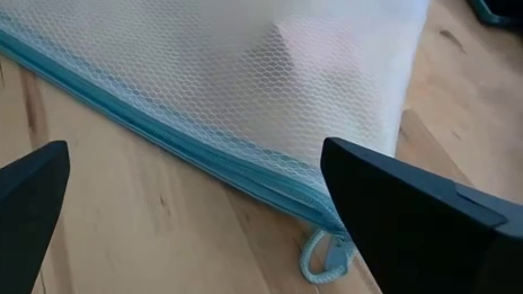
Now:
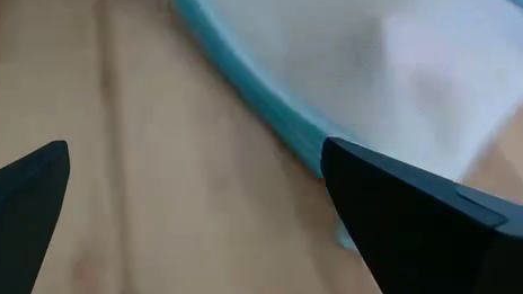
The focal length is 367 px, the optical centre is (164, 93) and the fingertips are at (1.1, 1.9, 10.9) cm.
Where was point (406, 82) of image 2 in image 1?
[319, 80]
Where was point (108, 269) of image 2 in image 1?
out of view
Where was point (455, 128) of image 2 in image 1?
[375, 119]
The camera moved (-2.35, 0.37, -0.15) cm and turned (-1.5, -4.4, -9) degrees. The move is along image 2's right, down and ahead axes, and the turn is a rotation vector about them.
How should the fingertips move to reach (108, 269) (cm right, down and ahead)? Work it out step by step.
Same point in image 1: out of view, so can't triangulate
Estimated depth ≈ 15.9 cm
Right of the camera = (x - centre x) × depth / focal length = (108 - 164) × 15.9 / 367 = -2.4 cm
Down from the camera = (y - centre y) × depth / focal length = (269 - 93) × 15.9 / 367 = 7.6 cm
From the fingertips = (right, down, depth) - fingertips = (-2.4, 7.6, 15.9) - (1.1, 1.9, 10.9) = (-3.5, 5.7, 5.0) cm
Would closing now pinch that exact spot? no
